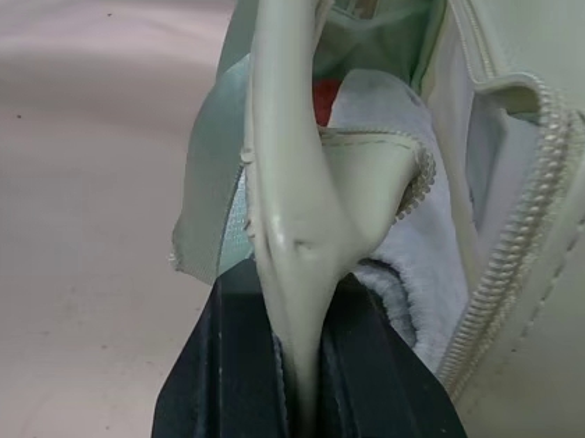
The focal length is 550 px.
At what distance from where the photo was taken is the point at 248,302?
0.070 metres

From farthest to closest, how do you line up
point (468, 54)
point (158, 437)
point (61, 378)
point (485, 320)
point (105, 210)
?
1. point (105, 210)
2. point (61, 378)
3. point (468, 54)
4. point (485, 320)
5. point (158, 437)

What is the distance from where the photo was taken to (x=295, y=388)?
0.067m

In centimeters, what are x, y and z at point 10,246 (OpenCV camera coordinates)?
(-12.3, 1.2, 22.8)

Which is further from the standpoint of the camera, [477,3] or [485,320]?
[477,3]

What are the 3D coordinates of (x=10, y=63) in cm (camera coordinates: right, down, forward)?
(-17.0, -9.5, 31.5)

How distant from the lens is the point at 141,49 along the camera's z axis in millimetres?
341

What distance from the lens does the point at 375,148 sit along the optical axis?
0.287ft

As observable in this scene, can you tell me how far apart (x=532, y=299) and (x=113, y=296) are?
17.7 cm

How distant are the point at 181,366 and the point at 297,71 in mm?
42

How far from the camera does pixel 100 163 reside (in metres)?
0.269

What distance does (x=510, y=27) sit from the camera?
0.113 m

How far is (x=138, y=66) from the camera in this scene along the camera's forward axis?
32.9 cm

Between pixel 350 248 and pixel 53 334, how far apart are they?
171mm

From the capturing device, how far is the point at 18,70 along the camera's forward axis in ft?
1.024

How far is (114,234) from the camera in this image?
24.1 centimetres

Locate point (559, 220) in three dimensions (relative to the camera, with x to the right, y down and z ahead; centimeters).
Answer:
(3.4, 0.0, 7.6)

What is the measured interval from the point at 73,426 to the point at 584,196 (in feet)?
0.567

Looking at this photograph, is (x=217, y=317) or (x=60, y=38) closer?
(x=217, y=317)

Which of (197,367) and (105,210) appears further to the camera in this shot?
(105,210)

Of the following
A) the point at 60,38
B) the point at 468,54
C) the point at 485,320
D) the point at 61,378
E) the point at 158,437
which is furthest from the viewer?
the point at 60,38

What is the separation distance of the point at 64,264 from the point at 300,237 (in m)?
0.186
